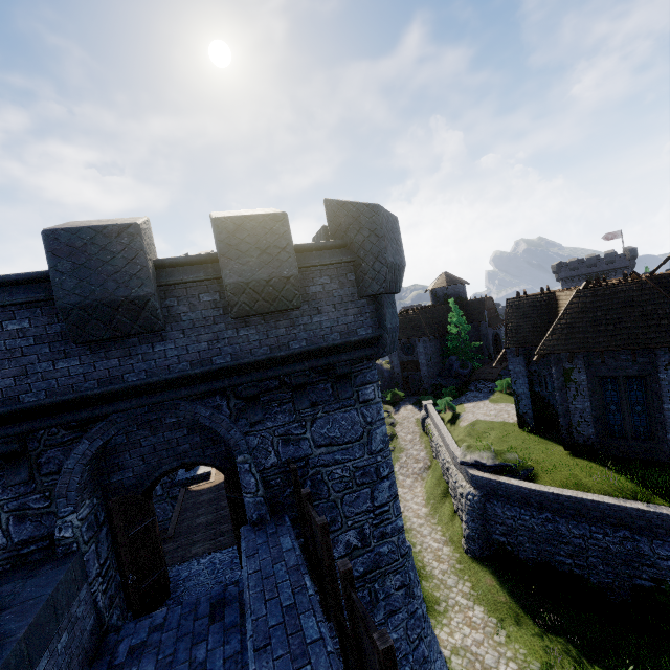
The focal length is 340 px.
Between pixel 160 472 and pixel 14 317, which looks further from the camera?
pixel 160 472

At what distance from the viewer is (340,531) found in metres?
7.57

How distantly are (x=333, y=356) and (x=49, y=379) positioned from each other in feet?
16.3

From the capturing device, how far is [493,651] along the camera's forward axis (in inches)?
553

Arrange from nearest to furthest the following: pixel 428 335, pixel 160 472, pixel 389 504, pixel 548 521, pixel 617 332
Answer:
pixel 160 472, pixel 389 504, pixel 548 521, pixel 617 332, pixel 428 335

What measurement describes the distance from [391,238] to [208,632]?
8077 mm

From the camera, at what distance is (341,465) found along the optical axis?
7.59m

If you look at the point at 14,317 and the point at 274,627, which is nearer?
the point at 274,627

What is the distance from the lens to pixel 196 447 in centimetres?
761

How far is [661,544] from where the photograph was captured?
43.8ft

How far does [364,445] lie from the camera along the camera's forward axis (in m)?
7.77

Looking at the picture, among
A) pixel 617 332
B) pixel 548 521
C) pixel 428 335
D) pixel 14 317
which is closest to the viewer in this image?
pixel 14 317

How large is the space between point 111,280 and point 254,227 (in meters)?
2.49

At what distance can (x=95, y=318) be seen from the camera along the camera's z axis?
5410mm

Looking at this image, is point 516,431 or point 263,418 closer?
point 263,418

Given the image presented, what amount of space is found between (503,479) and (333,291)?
1640 cm

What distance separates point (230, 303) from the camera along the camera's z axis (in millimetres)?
6098

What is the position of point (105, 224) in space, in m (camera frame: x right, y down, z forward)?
(-3.70, -1.78, 5.40)

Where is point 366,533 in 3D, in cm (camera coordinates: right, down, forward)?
(74, 460, 777)

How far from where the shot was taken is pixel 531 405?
23.0 metres

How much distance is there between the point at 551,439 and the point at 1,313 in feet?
84.0

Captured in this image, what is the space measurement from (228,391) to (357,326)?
3003mm

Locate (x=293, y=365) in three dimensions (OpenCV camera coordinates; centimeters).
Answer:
(-85, 63, 689)
